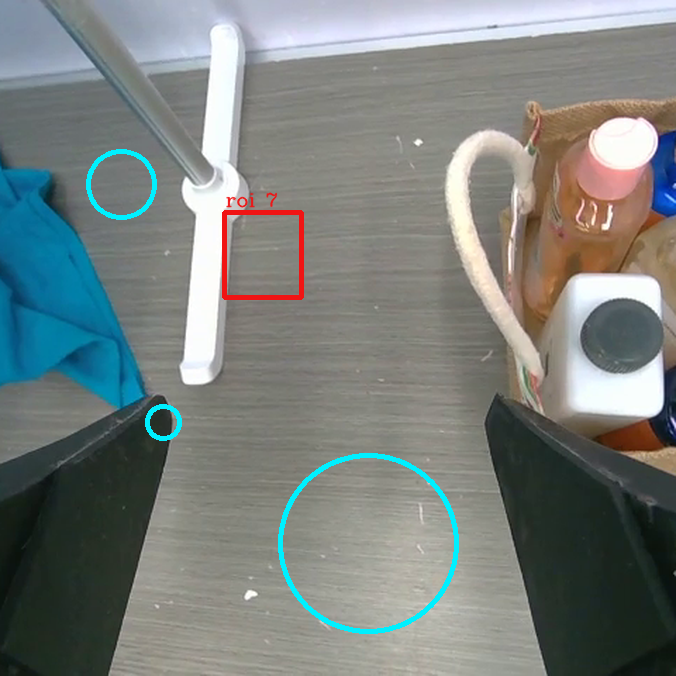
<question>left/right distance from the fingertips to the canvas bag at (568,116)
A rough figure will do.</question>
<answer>Right 0.14m</answer>
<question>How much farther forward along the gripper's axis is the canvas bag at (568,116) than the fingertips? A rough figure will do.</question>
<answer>0.23m</answer>
